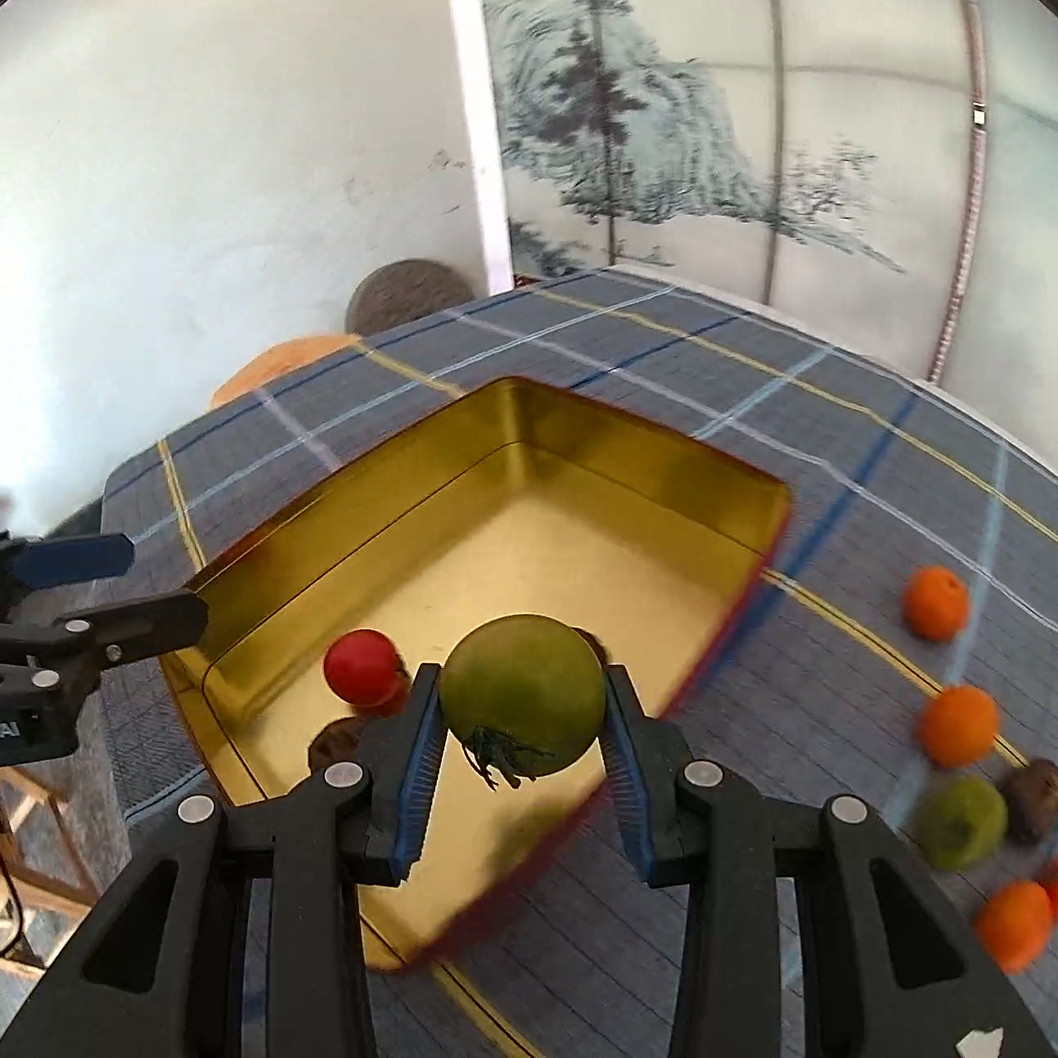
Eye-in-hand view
Planning a pinch grasp on the green tomato: how wide is it?

About 3.6 cm.

From the camera, how far is the gold tray?

About 28.1 cm from the camera.

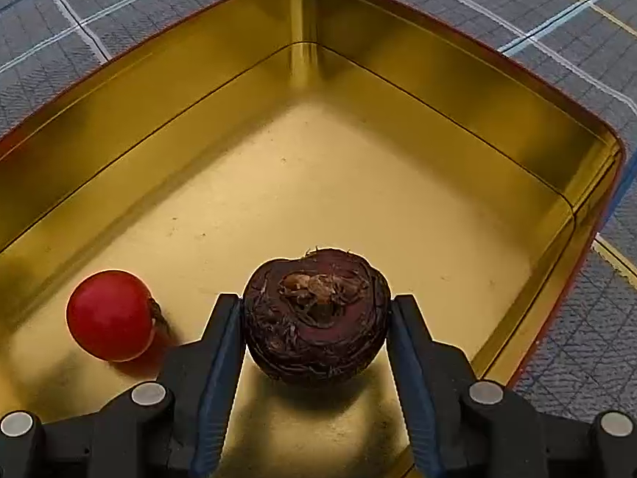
Planning a pinch grasp on the dark brown rough fruit @ x=316, y=314: how wide is it?

About 3.6 cm.

From the camera, how far is the dark brown rough fruit @ x=316, y=314?

About 10.4 cm from the camera.

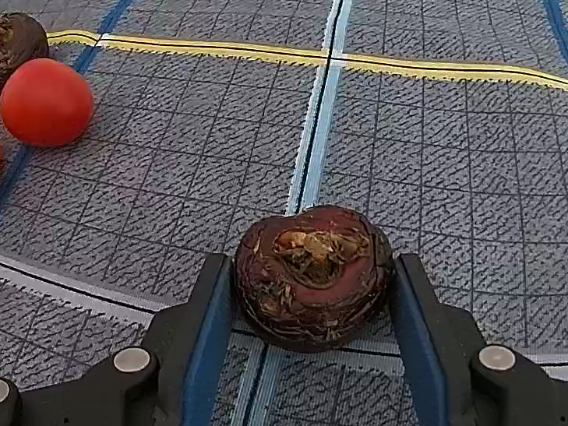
Planning a pinch grasp on the brown corm: how wide is it?

About 3.8 cm.

From the camera, how far is the brown corm?

About 10.3 cm from the camera.

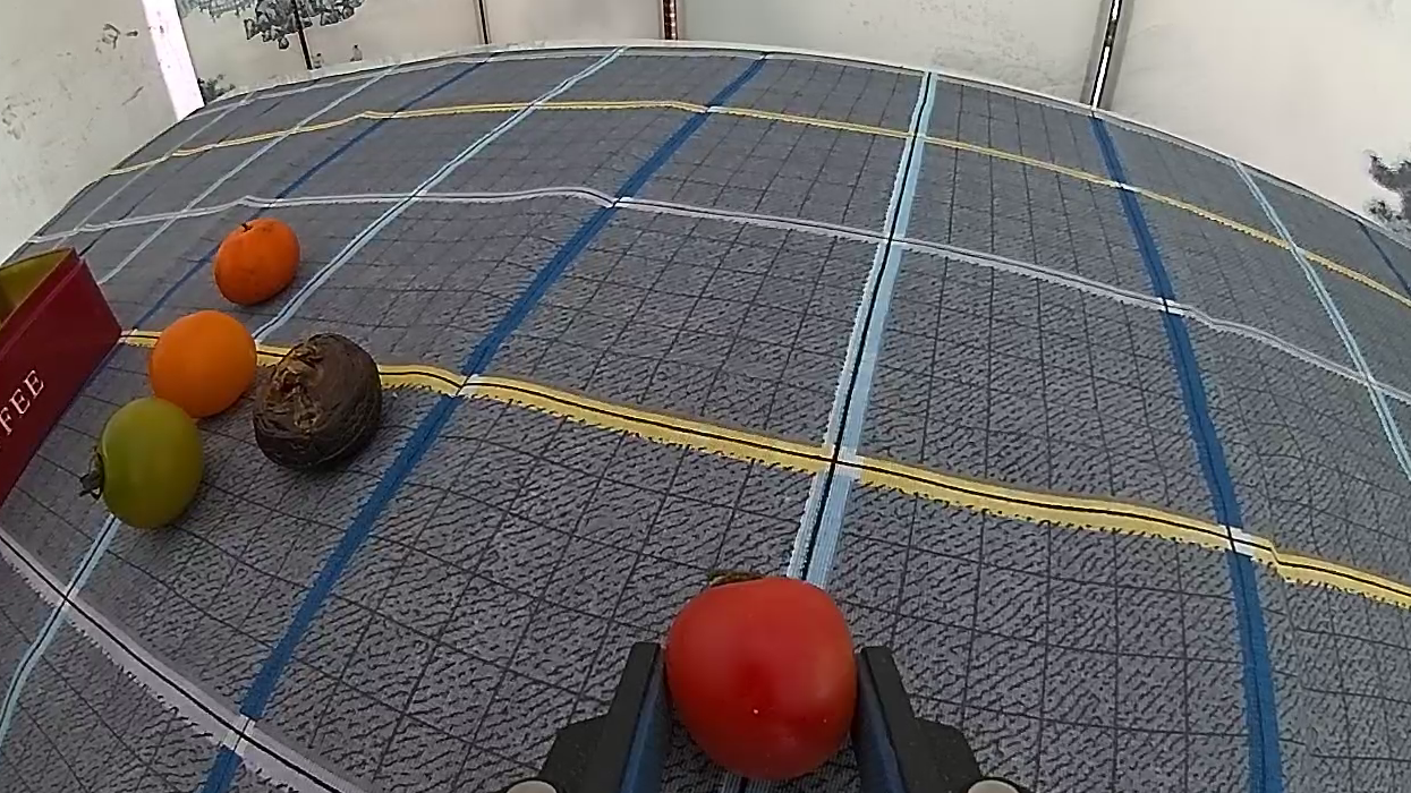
Planning a pinch grasp on the red tomato: how wide is it?

About 3.0 cm.

From the camera, how far is the red tomato?

About 10.0 cm from the camera.

